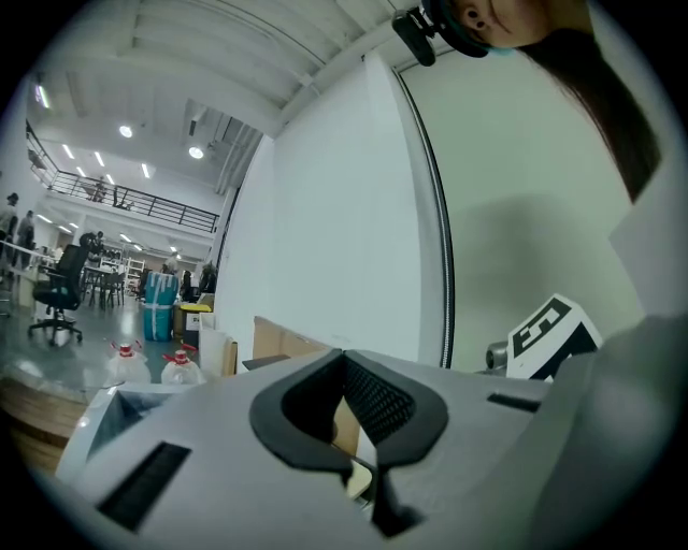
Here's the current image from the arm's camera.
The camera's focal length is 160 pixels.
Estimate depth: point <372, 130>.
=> 38.0 cm.
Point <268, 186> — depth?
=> 104.1 cm.
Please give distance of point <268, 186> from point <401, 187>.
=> 110.3 cm.
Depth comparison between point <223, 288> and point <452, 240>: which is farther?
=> Point <223, 288>.
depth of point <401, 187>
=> 29.0 cm.
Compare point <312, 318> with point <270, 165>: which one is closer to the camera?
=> Point <312, 318>.
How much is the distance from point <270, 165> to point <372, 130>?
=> 117.3 cm.
